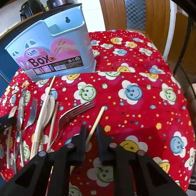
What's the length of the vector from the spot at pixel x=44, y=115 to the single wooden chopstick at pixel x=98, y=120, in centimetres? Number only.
9.0
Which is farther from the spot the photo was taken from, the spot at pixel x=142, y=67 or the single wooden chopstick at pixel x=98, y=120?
spot at pixel x=142, y=67
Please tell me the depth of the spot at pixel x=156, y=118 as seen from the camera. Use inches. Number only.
4.4
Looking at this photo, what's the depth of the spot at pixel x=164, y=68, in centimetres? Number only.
17.5
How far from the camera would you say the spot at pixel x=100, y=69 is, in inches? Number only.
7.7
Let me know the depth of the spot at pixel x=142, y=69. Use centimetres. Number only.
18.0
